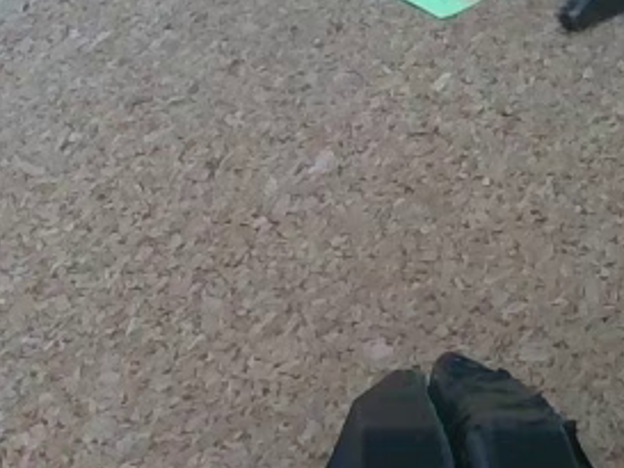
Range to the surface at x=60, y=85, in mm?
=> 157 mm
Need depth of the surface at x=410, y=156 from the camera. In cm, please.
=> 13.4 cm
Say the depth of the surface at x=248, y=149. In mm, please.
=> 140 mm
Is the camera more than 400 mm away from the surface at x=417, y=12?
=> no
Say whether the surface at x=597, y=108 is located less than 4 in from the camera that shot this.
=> no
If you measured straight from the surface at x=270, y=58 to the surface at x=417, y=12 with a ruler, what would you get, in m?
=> 0.027 m
